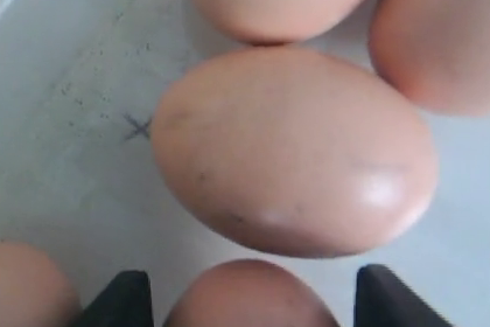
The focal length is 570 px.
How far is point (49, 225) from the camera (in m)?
0.141
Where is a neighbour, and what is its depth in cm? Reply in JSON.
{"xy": [293, 152], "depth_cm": 10.5}
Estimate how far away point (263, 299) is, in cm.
10.7
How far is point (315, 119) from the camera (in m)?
0.105
